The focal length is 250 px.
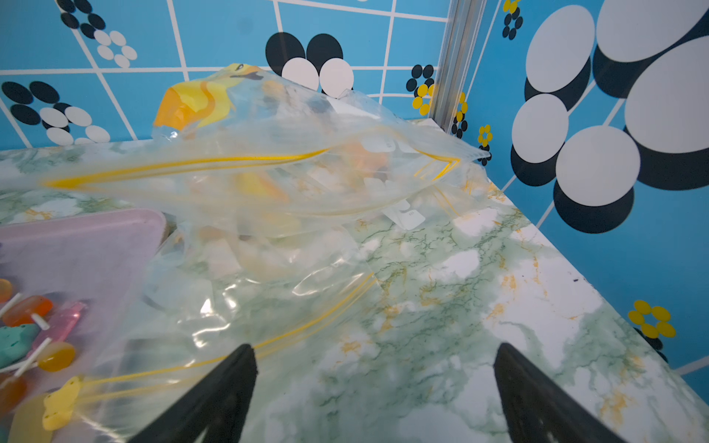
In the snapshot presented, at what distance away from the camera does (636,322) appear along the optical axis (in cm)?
24.6

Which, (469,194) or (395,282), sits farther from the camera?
(469,194)

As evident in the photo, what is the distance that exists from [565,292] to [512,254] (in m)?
0.05

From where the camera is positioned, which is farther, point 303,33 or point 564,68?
point 303,33

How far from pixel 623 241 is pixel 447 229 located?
0.17 m

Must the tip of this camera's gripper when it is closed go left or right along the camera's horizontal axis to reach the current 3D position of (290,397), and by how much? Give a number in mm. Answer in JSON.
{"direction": "left", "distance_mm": 48}

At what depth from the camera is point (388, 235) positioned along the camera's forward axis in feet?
0.81

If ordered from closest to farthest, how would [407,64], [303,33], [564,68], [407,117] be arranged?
[564,68] → [303,33] → [407,64] → [407,117]

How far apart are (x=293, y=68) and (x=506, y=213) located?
1.176ft

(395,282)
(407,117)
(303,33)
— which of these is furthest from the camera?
(407,117)

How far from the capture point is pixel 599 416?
15.7 cm

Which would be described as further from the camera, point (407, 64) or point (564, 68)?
point (407, 64)

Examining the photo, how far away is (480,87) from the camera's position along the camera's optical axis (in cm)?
39.9

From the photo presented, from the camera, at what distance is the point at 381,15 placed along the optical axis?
0.37 m

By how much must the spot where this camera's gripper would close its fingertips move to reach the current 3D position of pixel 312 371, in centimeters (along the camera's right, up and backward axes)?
(-3.7, -4.4, -6.7)

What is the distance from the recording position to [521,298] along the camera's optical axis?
8.33 inches

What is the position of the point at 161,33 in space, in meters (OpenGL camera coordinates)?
(-0.264, 0.217, -0.314)

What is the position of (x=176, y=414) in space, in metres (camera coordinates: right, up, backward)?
(-0.047, -0.045, -0.061)

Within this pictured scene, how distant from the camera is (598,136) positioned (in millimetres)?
254

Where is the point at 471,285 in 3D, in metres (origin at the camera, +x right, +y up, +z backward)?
(0.091, -0.056, -0.217)

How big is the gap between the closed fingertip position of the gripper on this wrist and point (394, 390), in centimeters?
8.5

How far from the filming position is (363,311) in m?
0.19

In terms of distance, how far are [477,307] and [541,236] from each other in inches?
4.80

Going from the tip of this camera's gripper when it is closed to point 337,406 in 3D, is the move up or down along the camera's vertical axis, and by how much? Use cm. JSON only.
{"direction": "down", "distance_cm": 5.7}

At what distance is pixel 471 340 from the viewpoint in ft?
0.61

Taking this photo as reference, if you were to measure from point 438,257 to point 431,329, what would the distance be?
0.07m

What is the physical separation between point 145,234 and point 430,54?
18.17 inches
